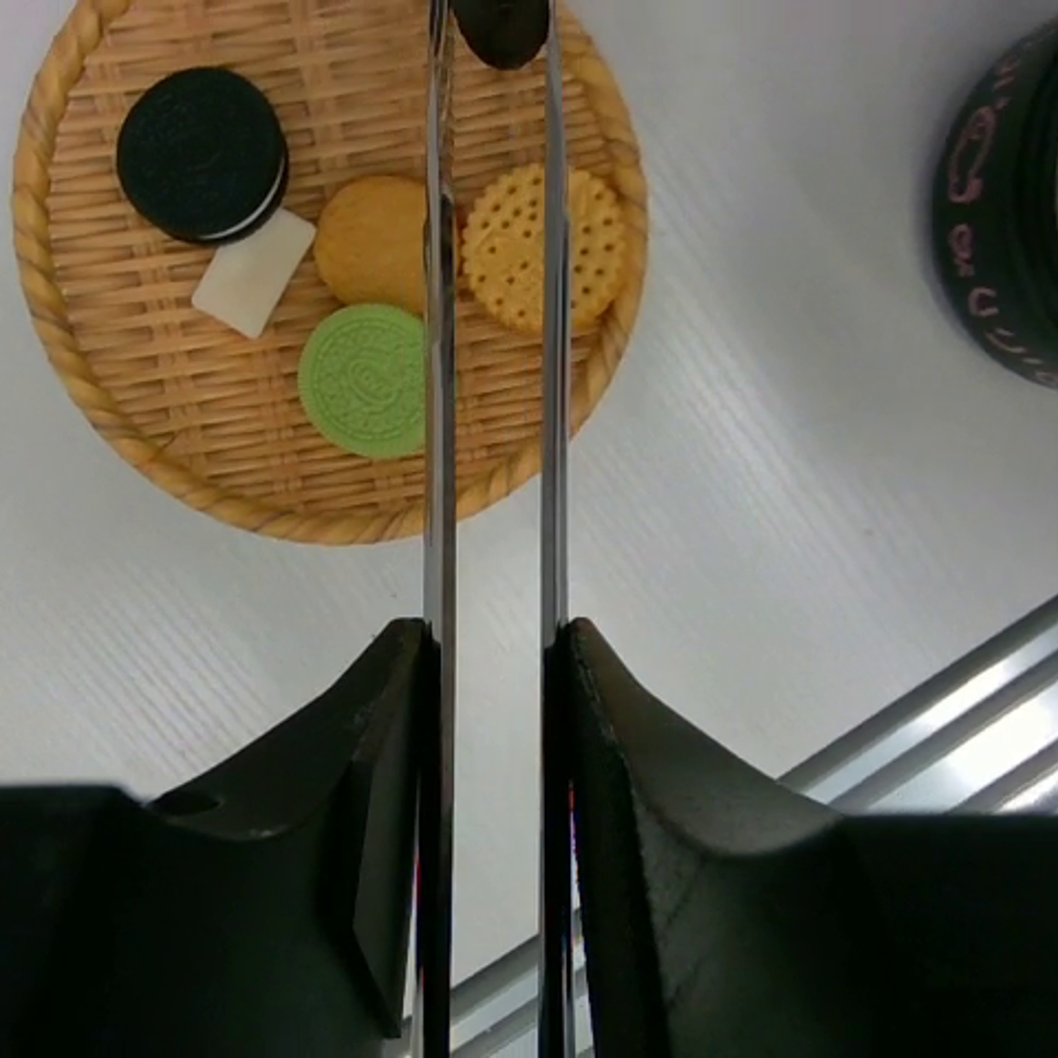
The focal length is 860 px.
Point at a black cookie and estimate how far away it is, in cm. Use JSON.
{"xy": [201, 153], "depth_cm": 22.8}
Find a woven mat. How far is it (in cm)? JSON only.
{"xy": [168, 441], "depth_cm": 25.4}
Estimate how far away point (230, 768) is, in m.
0.086
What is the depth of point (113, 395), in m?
0.250
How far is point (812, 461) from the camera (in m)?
0.283
